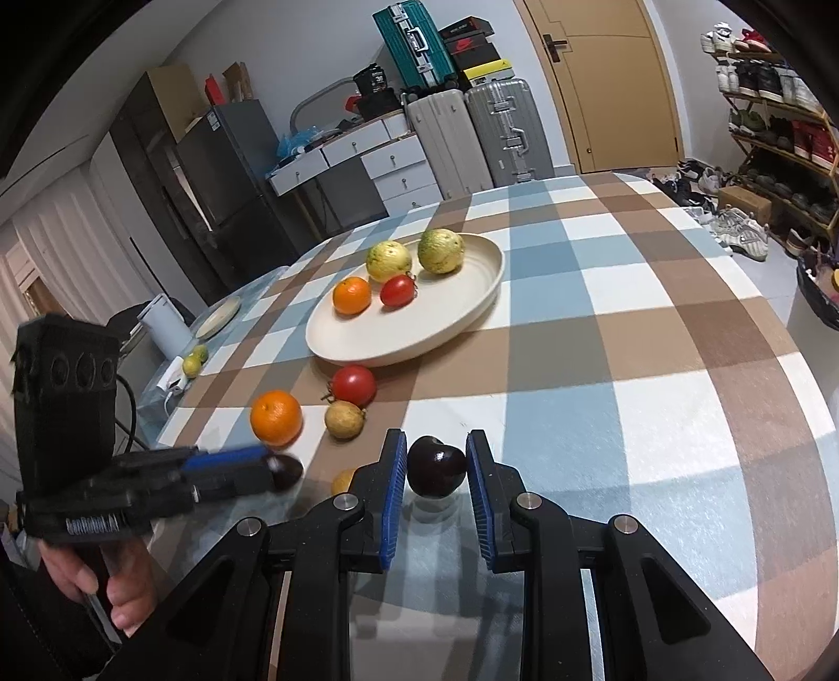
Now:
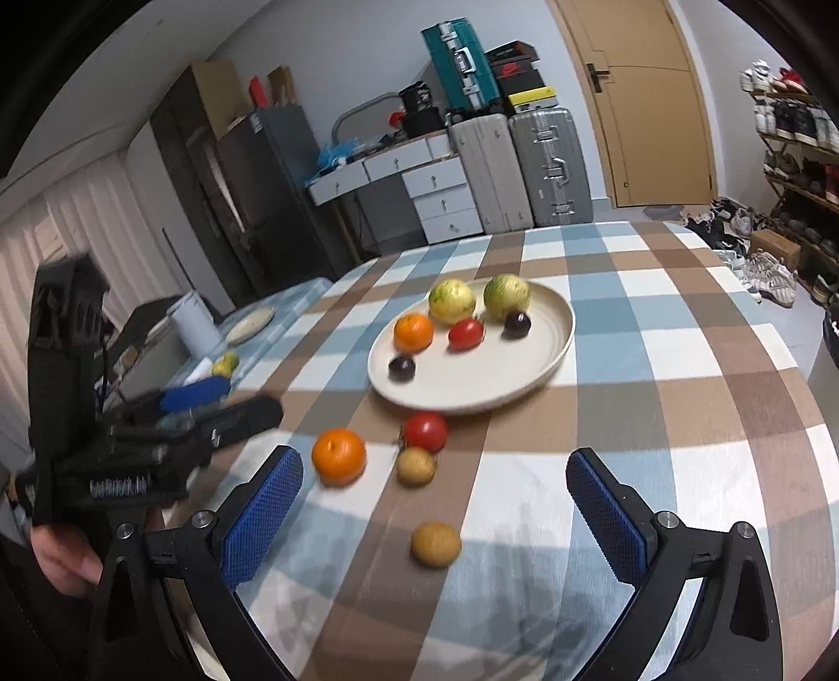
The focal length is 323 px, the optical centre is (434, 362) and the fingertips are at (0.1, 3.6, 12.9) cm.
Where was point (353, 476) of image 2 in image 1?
[290, 436]
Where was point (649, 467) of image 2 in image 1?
[589, 402]
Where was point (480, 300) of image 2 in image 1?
[415, 258]
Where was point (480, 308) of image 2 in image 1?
[416, 266]
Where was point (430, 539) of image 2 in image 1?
[343, 487]
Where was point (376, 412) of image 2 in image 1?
[315, 375]
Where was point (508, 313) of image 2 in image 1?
[441, 266]
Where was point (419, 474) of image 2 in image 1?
[343, 424]
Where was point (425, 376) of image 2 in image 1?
[356, 333]
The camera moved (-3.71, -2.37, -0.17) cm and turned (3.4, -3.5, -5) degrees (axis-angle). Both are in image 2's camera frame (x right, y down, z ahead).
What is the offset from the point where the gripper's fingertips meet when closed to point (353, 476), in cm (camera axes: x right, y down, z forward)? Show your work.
Same point in image 1: (290, 436)
Lens distortion: too large to triangulate
Depth by eye ~ 20.9 cm
Right of the camera ~ -5.7 cm
Down from the camera ~ 7.9 cm
Offset = (right, down, depth) - fingertips = (-5.7, 7.9, 20.9) - (0.1, 3.6, 12.9) = (-5.8, 4.3, 8.0) cm
If I closed now, would that point be between the fingertips? no
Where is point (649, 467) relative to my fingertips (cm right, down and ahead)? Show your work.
Same point in image 1: (589, 402)
Lens distortion: too large to triangulate
Depth by eye ~ 15.0 cm
Right of the camera ~ 12.5 cm
Down from the camera ~ 6.1 cm
Offset = (right, down, depth) - fingertips = (12.5, 6.1, 15.0) - (0.1, 3.6, 12.9) = (12.4, 2.5, 2.1) cm
If I closed now, would that point be between the fingertips? no
